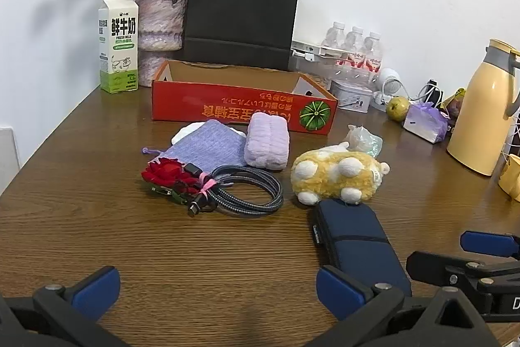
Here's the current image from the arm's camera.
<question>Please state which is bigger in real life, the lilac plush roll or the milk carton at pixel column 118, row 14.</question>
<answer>milk carton</answer>
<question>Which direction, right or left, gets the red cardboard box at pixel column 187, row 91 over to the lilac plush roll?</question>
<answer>right</answer>
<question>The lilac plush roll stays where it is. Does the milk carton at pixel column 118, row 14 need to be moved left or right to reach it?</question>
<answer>right</answer>
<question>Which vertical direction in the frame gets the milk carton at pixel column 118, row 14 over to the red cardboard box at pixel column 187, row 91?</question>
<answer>down</answer>
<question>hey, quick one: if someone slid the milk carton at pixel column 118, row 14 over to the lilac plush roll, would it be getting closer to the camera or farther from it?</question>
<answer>closer</answer>
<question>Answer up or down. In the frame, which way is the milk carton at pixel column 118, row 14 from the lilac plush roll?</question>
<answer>up</answer>
